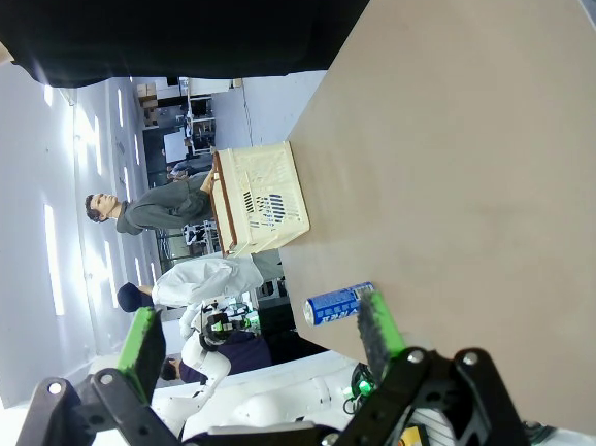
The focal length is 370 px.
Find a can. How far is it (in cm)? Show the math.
Position in the image: (340, 306)
Edges: (336, 291), (343, 318)
Size in pixels = sqrt((343 - 336)**2 + (318 - 291)**2) = 28 px
Actual size ~ 5.1 cm
Depth = focal length * actual size / size in pixels = 370 * 5.1 / 28 = 67.4 cm
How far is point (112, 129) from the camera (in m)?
4.86
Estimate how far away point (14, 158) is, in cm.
263.2
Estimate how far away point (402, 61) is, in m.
0.45
